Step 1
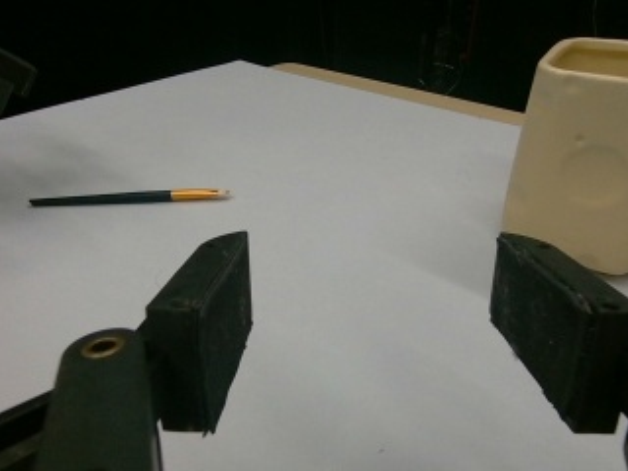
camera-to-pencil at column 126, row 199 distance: 0.326 metres
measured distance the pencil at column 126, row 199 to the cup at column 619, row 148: 0.314 metres
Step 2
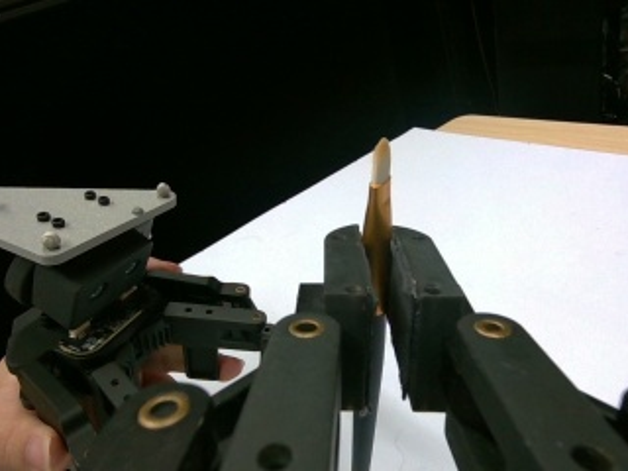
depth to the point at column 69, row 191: 0.184 metres
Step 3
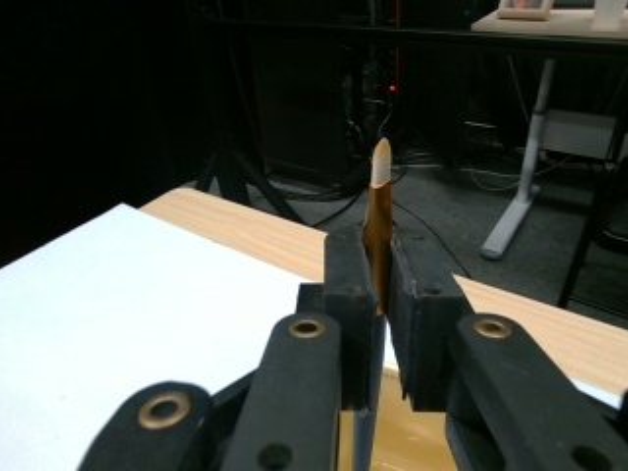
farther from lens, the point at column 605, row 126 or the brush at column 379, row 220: the point at column 605, row 126
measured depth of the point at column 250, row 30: 1.258 metres
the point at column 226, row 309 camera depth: 0.448 metres
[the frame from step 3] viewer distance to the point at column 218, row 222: 0.622 metres
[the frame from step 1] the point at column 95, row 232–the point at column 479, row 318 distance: 0.253 metres
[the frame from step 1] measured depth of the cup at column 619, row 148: 0.193 metres
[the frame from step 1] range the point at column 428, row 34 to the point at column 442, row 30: 0.094 metres
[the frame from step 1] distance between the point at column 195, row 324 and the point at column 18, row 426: 0.027 metres
